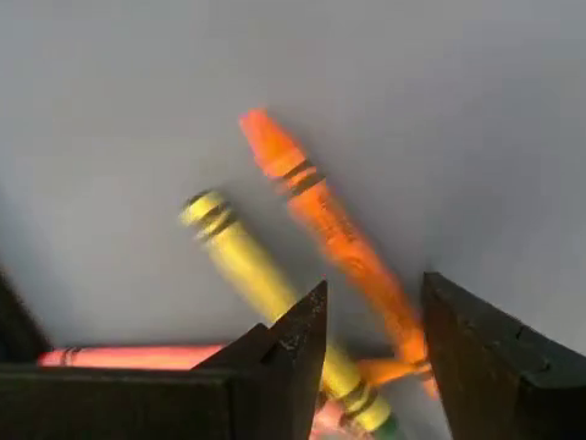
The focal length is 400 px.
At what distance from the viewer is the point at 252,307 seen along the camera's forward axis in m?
0.12

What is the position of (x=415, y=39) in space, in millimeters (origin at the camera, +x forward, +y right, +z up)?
(86, 28, 40)

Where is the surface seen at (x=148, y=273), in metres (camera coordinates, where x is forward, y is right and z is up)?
(0.123, -0.043, -0.016)

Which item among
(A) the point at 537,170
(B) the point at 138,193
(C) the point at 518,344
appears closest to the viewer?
(C) the point at 518,344

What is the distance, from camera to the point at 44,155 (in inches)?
4.76

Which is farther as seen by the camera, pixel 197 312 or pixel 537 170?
pixel 197 312

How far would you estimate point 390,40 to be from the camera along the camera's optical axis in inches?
3.46

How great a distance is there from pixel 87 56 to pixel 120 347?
3.47 inches

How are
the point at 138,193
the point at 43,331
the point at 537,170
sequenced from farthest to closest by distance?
the point at 43,331 → the point at 138,193 → the point at 537,170

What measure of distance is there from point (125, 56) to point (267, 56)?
0.126ft

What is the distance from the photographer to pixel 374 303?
0.10 meters

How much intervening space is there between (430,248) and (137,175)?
3.24 inches

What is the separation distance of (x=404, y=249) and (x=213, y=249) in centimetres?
5.3

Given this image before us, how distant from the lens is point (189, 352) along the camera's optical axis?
124 mm

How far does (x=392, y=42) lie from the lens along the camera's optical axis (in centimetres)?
8.8

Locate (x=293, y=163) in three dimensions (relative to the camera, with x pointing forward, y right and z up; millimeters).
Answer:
(100, 0, 14)

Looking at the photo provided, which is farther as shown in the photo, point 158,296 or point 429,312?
point 158,296

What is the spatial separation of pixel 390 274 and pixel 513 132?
4.6cm

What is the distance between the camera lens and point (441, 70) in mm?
87

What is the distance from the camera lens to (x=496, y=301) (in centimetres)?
9.7

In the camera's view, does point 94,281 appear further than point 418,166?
Yes

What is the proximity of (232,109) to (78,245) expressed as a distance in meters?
0.07

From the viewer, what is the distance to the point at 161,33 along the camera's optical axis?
0.333ft
